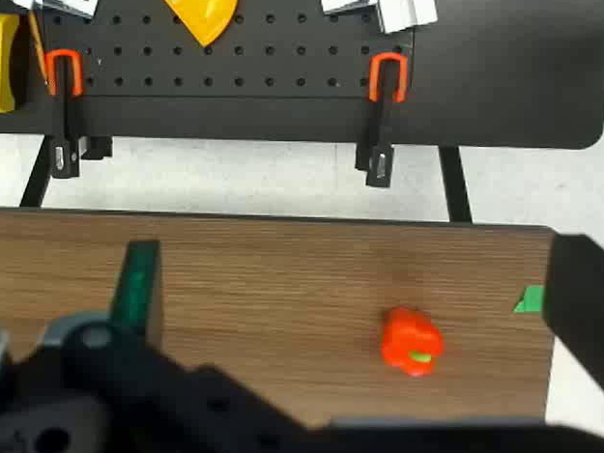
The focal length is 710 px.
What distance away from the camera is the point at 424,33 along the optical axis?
58.9cm

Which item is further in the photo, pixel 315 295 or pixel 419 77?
pixel 315 295

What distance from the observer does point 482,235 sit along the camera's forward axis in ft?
2.11

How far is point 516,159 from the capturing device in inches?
51.18

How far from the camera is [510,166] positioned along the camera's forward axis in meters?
1.30

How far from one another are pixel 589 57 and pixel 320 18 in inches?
8.61

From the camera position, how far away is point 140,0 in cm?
58.0

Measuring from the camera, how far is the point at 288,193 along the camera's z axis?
4.372 feet

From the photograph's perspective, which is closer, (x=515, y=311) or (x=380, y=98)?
(x=380, y=98)

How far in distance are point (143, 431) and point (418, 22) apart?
50.0 cm

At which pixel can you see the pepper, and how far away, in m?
[408,336], 0.619 m

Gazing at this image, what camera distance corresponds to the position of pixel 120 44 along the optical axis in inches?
23.26

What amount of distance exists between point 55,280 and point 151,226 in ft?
0.37

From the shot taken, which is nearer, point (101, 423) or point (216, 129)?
point (101, 423)

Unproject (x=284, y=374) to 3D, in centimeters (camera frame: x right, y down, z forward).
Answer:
(-1.8, 14.1, 68.7)

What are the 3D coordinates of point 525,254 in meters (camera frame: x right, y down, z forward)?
(0.194, 0.024, 0.646)

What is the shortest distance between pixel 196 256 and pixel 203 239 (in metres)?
0.02

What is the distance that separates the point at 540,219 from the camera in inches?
52.28
